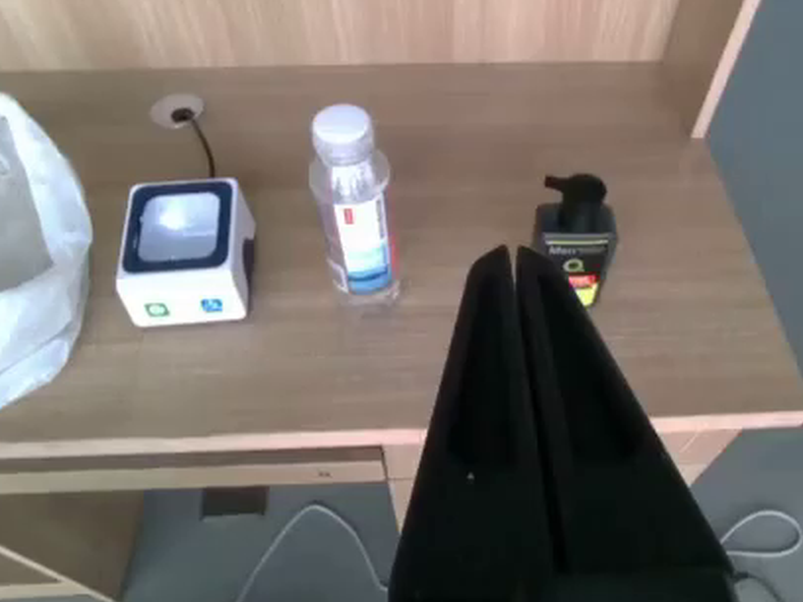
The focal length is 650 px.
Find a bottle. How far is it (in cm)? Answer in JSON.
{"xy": [573, 223], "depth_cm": 51.1}
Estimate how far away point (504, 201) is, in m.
0.664
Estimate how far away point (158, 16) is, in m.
0.679
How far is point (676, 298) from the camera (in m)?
0.606
